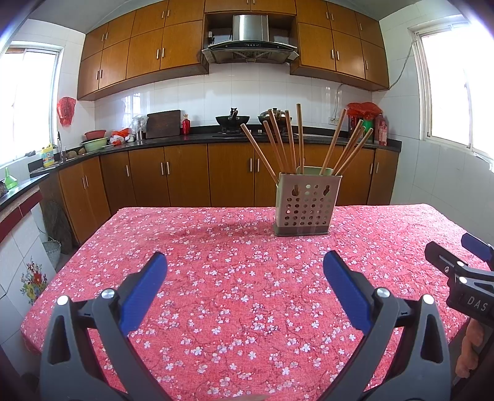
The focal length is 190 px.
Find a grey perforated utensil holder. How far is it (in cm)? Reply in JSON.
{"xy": [306, 198], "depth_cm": 37.0}
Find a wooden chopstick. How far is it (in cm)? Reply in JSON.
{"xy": [254, 144], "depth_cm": 31.2}
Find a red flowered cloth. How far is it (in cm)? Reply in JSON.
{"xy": [246, 313], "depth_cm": 22.1}
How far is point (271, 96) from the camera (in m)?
1.776
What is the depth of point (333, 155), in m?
1.477
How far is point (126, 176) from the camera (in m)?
1.498
